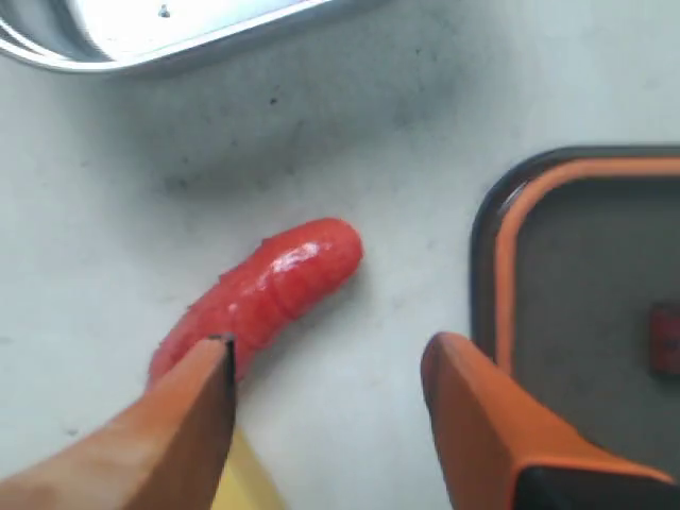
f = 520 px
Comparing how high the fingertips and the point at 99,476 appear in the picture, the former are higher.
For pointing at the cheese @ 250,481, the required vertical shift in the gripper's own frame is down.
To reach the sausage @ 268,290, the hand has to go left.
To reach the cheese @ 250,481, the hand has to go left.
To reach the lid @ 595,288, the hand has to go right.
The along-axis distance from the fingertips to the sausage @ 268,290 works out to 4.6cm.
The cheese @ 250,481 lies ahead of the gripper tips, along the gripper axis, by 3.3cm.
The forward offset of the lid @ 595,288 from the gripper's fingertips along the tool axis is 8.2cm.
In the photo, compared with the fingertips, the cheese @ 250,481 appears lower.
